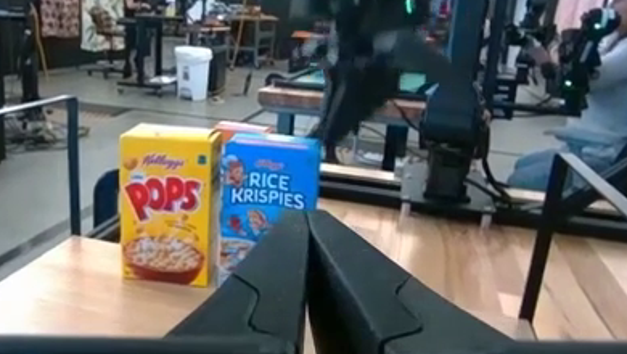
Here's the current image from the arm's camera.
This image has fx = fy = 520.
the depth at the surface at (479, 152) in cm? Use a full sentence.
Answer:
From the lens, the surface at (479, 152) is about 73.8 centimetres away.
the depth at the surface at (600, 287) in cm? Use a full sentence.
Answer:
From the lens, the surface at (600, 287) is about 59.8 centimetres away.
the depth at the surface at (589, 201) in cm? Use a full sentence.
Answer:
From the lens, the surface at (589, 201) is about 72.6 centimetres away.
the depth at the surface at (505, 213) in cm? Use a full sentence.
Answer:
From the lens, the surface at (505, 213) is about 74.8 centimetres away.
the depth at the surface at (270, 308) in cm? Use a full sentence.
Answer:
From the lens, the surface at (270, 308) is about 6.5 centimetres away.
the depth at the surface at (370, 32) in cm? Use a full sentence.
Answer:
From the lens, the surface at (370, 32) is about 43.4 centimetres away.
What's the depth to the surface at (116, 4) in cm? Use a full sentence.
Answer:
Looking through the camera, the surface at (116, 4) is about 432.3 centimetres away.
